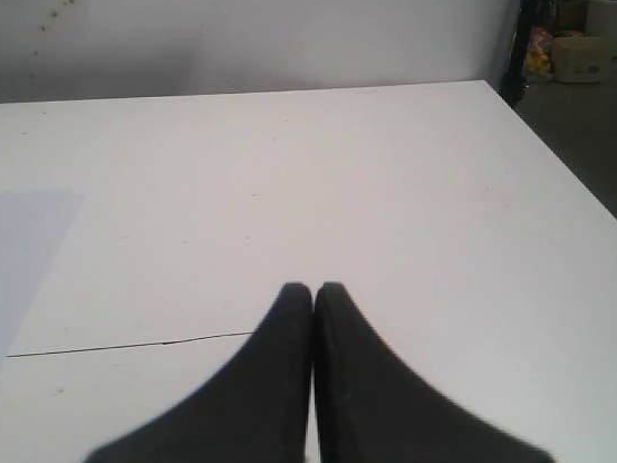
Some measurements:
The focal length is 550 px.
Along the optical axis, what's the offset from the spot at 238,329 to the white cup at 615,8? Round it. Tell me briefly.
Just about 93 in.
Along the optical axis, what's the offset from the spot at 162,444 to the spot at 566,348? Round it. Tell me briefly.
Just about 11 in.
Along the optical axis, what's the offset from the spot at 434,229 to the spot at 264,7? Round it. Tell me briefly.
Just about 9 in.
